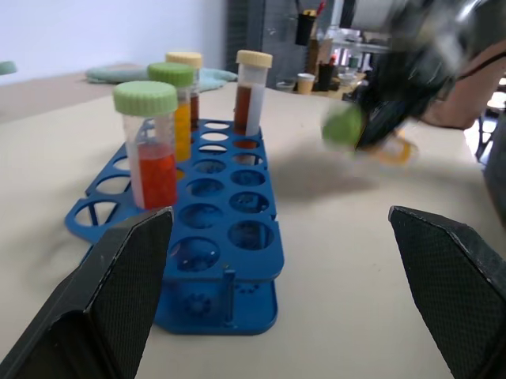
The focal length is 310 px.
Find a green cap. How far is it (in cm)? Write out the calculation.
Pixel: (146, 99)
Opposite edges: (114, 99), (176, 99)
Span in pixels = 176 - 114 = 62 px
Physical span ≈ 3.2 cm
Distance = focal length · physical span / span in pixels = 310 · 3.2 / 62 = 16.0 cm
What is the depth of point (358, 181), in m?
0.345
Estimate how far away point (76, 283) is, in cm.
6.1
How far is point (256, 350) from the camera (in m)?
0.165
